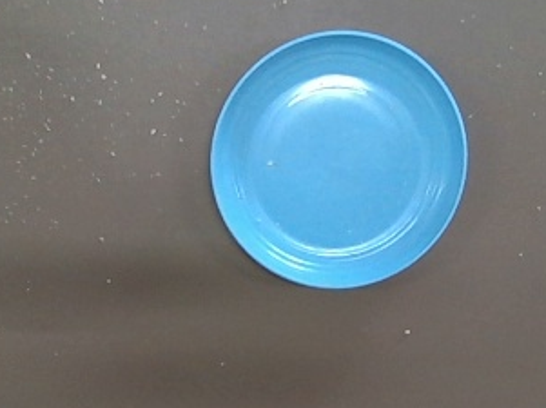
| estimated depth of pixel (115, 33) | 55.0 cm |
| pixel (300, 28) distance from lens | 55.8 cm |
| pixel (84, 51) camera distance | 55.0 cm |
